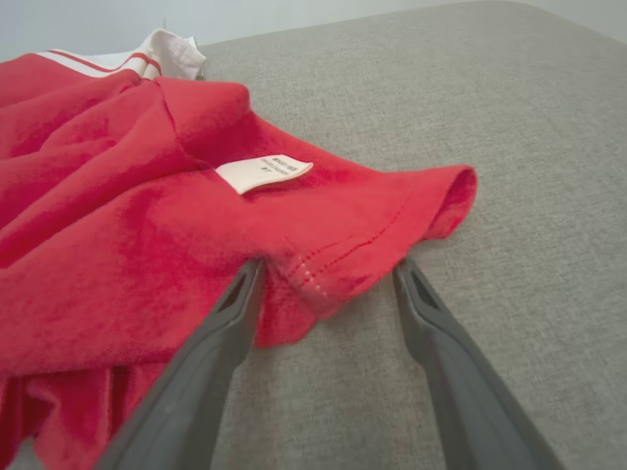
<question>How far is the white label near [263, 172] away from the garment near [117, 228]?</question>
<answer>About 2.2 inches, straight-line.</answer>
<question>How far is point [552, 296] away from point [379, 27]?</question>
<answer>About 11.2 inches, straight-line.</answer>
<question>How far is point [26, 372] away from point [486, 160]?</question>
<answer>About 7.6 inches, straight-line.</answer>
<question>How far is point [368, 178] away from point [156, 142]?</question>
<answer>About 3.4 inches, straight-line.</answer>
